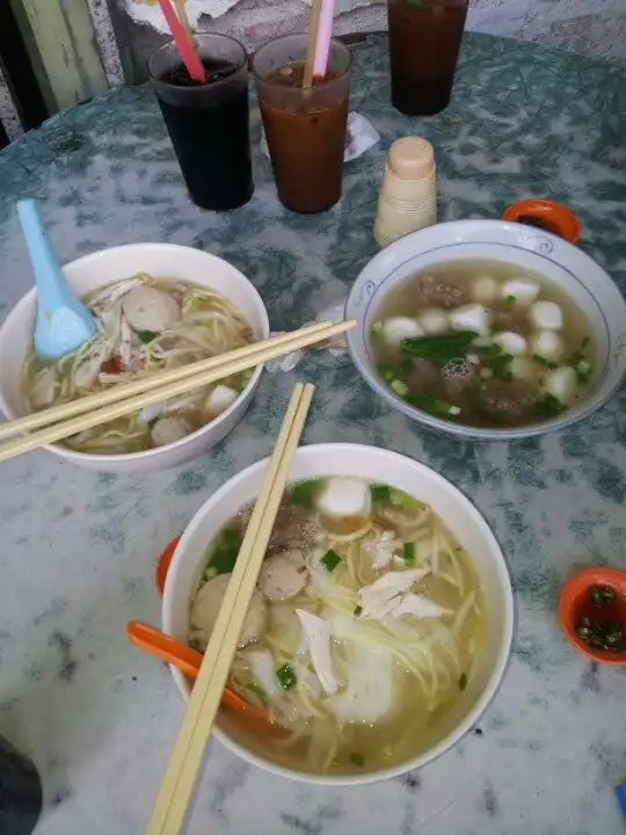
<question>Before the grasp: does the white ceramic bowl at pixel (406,483) fit within a 0.4 metres grip aperture? Yes or no?</question>
<answer>Yes.</answer>
<question>Tell me which of the pair of chopsticks at pixel (226,626) and the iced tea drink at pixel (304,123) is more distant from the lens.</question>
<answer>The iced tea drink.</answer>
<question>the bowl of noodle soup at pixel (354,611) or the blue plastic spoon at pixel (52,293) nearer to camera</question>
<answer>The bowl of noodle soup.</answer>
